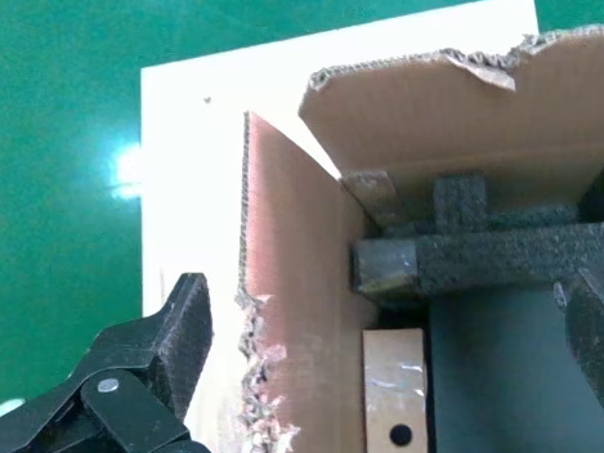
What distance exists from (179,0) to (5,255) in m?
0.294

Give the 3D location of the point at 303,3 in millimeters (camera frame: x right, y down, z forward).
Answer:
(2, -193, 497)

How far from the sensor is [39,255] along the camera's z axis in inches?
21.76

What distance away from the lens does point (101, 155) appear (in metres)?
0.544

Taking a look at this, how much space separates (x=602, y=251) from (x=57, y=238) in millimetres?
471

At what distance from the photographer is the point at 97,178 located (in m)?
0.542

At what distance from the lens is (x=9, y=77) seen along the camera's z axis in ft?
1.924

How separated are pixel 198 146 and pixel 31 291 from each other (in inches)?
8.50

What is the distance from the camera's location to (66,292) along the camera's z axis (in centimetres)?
53.9

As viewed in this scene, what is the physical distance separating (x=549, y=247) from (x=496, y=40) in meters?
0.224

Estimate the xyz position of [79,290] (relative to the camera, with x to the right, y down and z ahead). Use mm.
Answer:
(-205, 60, 535)

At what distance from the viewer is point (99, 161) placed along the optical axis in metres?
0.544

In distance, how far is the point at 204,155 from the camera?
0.510m

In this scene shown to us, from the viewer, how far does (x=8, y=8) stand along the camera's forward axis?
23.47 inches

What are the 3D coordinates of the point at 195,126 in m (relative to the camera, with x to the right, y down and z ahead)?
(-0.094, -0.088, 0.516)

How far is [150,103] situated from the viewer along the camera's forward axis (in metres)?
0.533

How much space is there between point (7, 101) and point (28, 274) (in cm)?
17.5

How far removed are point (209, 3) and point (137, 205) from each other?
0.194 metres
